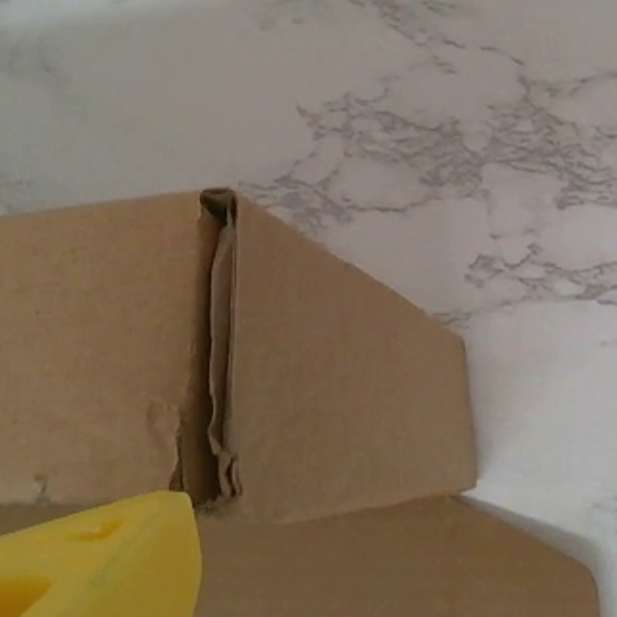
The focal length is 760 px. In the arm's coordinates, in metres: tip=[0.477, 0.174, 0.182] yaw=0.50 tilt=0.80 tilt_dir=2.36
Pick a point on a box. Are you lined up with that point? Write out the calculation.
Box: pixel (20, 370)
Spot straight below the gripper: (572, 513)
Gap right in the image ≈ -0.069 m
Gap up in the image ≈ 0.023 m
Image right, in the arm's axes = (cos(yaw), sin(yaw)) = (cos(0.50), sin(0.50)) = (0.878, 0.479)
Image up, in the arm's axes = (-sin(yaw), cos(yaw)) = (-0.479, 0.878)
Move = gap right × image right + gap up × image up = -0.069 × (0.878, 0.479) + 0.023 × (-0.479, 0.878) = (-0.072, -0.013) m
New position = tip + move = (0.477, 0.174) + (-0.072, -0.013) = (0.405, 0.161) m
Length of the move = √((-0.072)² + (-0.013)²) = 0.073 m
Lined up (within 0.02 m)? 0.073 ≥ 0.02, so no
